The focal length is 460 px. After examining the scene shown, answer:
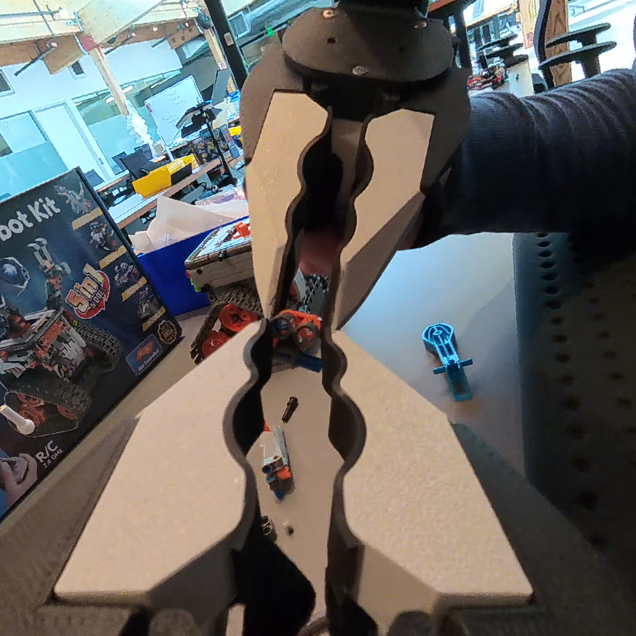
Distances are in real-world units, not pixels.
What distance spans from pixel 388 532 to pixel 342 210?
0.577 feet

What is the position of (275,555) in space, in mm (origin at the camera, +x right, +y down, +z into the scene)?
(-13, 72, 129)

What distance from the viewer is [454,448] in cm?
8.6

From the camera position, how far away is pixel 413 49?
0.692 feet

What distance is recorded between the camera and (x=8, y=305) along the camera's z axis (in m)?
0.424

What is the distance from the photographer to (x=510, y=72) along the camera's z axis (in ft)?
7.437

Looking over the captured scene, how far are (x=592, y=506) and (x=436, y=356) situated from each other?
183 millimetres

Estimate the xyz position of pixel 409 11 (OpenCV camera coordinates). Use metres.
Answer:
(0.039, -0.133, 0.224)

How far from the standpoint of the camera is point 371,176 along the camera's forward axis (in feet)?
0.588

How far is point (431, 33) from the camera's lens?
0.711 ft

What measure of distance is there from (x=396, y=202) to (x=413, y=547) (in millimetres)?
131

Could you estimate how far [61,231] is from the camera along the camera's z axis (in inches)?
19.08

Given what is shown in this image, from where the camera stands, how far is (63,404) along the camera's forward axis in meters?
0.448

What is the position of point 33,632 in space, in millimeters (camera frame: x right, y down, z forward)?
(-36, 40, 52)

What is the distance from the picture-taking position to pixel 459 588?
0.060 metres

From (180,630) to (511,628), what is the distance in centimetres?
4.3
